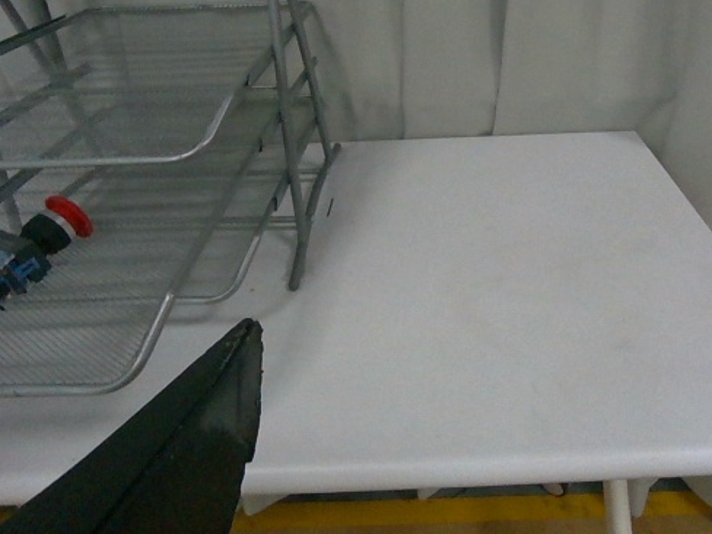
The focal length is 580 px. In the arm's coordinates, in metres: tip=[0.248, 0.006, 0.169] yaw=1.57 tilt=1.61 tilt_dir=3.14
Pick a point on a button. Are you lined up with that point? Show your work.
Button: at (25, 250)
Going straight down, the gripper lands: below the image
Offset right in the image ≈ -0.279 m
Offset up in the image ≈ 0.238 m
Image right, in the arm's axes = (cos(yaw), sin(yaw)) = (cos(1.57), sin(1.57)) = (0.001, 1.000)
Image up, in the arm's axes = (-sin(yaw), cos(yaw)) = (-1.000, 0.001)
Move = offset right × image right + offset up × image up = -0.279 × (0.001, 1.000) + 0.238 × (-1.000, 0.001) = (-0.238, -0.279) m
New position = tip + move = (0.248, 0.006) + (-0.238, -0.279) = (0.010, -0.273) m
Distance to move = √((-0.238)² + (-0.279)²) = 0.367 m
Lined up (within 0.02 m)? 0.367 ≥ 0.02, so no
